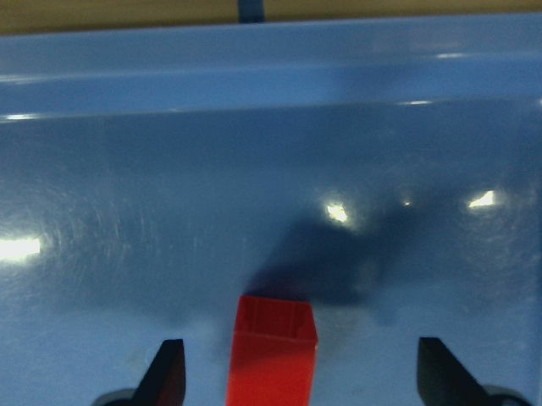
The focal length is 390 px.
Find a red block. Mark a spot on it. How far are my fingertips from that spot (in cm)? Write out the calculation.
Where the fingertips would meet: at (303, 345), depth ≈ 16.0 cm
Red block: at (275, 340), depth ≈ 14.4 cm
Forward = object depth − fingertip depth = 14.4 − 16.0 = -1.6 cm
Right of the fingertips ≈ -1.1 cm
Down from the fingertips ≈ -0.8 cm
Straight-line distance = √(forward² + right² + down²) = √((-1.6)² + (-1.1)² + (-0.8)²) = 2.1 cm
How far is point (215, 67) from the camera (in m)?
0.138
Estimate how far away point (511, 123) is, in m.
0.159
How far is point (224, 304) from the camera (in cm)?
17.3
